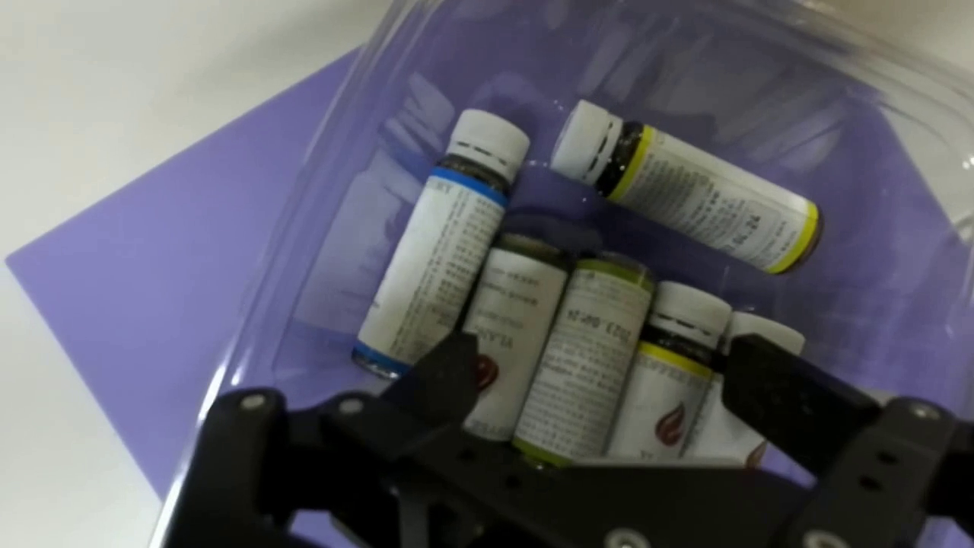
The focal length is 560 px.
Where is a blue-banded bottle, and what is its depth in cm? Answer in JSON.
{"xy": [433, 262], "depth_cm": 15.1}
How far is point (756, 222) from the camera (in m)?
0.158
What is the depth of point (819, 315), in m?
0.182
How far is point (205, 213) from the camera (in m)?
0.171
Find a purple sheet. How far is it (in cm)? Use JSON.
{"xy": [167, 259], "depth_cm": 17.0}
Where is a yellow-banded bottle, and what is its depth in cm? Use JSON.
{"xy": [689, 186], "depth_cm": 15.8}
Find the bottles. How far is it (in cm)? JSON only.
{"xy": [583, 357], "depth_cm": 15.0}
